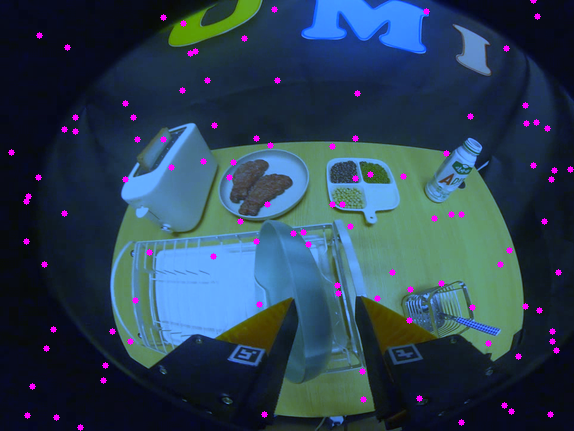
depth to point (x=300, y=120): 52.7 cm
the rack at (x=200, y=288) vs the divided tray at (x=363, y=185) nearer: the rack
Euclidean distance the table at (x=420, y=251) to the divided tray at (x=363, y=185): 19.8 cm
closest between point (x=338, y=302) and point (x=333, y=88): point (x=338, y=302)
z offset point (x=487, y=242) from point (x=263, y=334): 19.4 cm
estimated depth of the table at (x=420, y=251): 30.9 cm
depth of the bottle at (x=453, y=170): 27.2 cm
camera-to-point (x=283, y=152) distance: 45.7 cm
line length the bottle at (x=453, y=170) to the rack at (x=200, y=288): 55.4 cm
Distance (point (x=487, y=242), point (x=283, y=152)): 57.4 cm
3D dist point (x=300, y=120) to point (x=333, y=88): 15.2 cm
